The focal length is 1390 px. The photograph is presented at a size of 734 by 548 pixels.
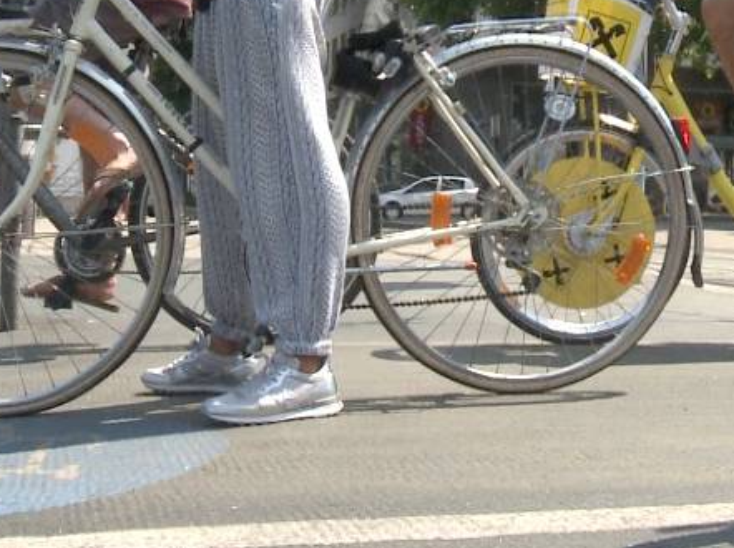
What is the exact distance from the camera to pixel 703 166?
4027 millimetres

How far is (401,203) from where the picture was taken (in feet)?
11.2

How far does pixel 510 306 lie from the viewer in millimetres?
3658

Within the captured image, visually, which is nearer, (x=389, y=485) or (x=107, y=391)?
(x=389, y=485)

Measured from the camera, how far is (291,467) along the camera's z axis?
2.56 meters

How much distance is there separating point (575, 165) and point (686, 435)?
887 millimetres

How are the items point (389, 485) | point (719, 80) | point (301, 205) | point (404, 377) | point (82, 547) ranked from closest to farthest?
1. point (82, 547)
2. point (389, 485)
3. point (301, 205)
4. point (404, 377)
5. point (719, 80)

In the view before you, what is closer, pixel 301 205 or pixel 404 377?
pixel 301 205

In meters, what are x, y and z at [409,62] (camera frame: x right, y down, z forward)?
(0.10, -0.50, 3.30)

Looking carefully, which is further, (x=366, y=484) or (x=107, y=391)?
(x=107, y=391)

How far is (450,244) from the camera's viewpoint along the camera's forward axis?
3.45 meters

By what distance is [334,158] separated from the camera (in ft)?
10.1

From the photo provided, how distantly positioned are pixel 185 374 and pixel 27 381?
439 mm

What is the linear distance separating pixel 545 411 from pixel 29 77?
1387 mm

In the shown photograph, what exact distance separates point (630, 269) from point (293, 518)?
5.30 feet

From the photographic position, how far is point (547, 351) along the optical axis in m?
3.56

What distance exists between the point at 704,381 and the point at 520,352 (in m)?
0.52

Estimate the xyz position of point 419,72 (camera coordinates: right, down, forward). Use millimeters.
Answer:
(124, -477, 3286)

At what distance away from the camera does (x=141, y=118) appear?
306 cm

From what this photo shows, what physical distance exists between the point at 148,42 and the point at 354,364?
122 centimetres

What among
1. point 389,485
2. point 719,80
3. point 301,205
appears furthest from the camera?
point 719,80

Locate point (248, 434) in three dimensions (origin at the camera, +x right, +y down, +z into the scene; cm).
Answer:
(-25, 33, 288)

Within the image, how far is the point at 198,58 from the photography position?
10.7 feet
